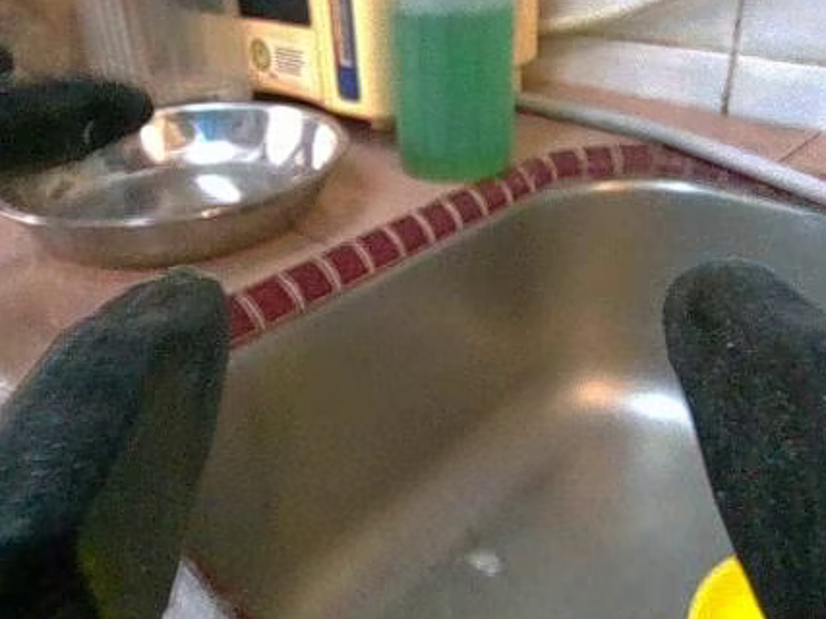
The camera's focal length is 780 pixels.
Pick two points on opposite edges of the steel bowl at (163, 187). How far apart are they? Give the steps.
Actual size ≈ 14.5 cm
Endpoints: (21, 224), (346, 142)
Size in the image = √((346 − 21)² + (224 − 142)²) = 335 px
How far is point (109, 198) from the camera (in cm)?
39.2
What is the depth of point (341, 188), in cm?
38.8
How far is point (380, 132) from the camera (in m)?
0.451
